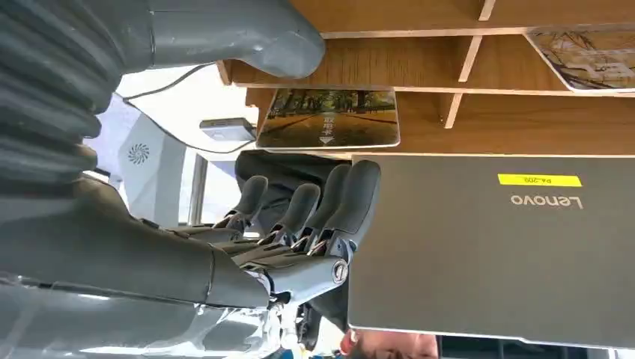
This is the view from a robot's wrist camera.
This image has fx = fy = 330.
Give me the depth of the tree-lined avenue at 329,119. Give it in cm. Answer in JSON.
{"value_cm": 13.5}
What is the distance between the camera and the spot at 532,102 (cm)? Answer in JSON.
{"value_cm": 16.6}
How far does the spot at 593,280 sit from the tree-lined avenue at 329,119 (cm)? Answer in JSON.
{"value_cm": 27.0}
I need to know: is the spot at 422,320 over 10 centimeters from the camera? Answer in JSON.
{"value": true}
